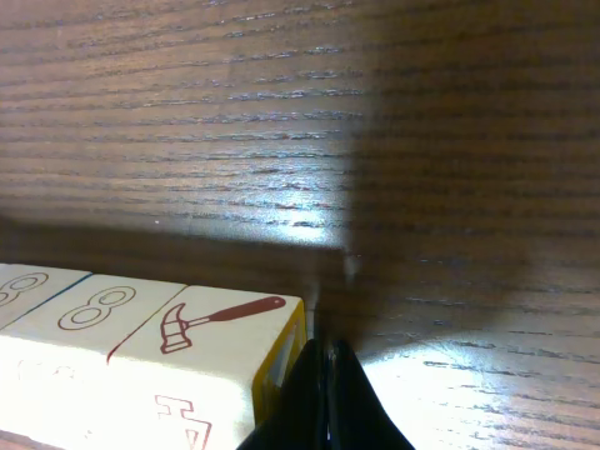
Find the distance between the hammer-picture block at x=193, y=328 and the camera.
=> around 8 centimetres
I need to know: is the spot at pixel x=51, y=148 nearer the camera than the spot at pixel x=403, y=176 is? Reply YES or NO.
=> NO
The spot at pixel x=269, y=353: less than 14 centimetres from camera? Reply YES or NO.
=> YES
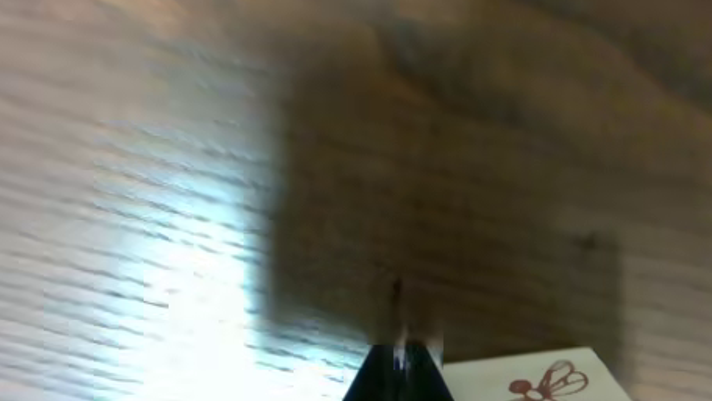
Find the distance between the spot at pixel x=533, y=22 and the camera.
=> around 9 centimetres
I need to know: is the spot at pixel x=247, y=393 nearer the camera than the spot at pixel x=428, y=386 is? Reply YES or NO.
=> NO
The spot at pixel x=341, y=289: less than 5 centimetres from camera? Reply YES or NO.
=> NO
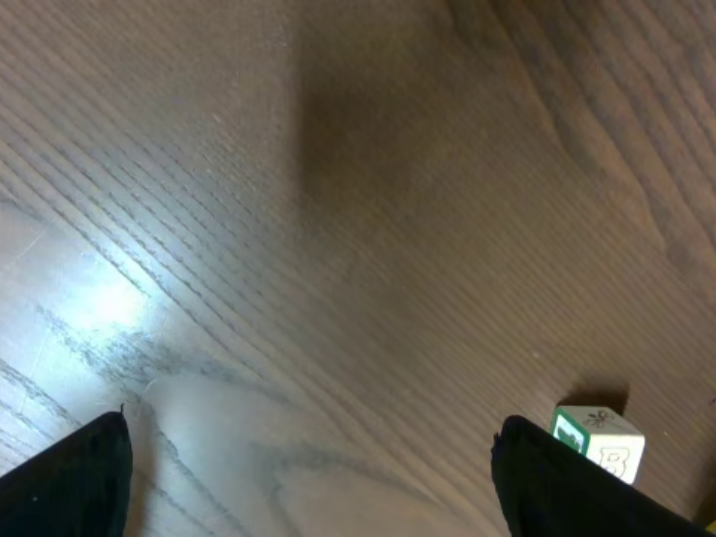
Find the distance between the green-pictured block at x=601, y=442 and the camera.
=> around 25 centimetres
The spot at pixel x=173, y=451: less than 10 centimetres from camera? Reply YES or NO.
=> NO
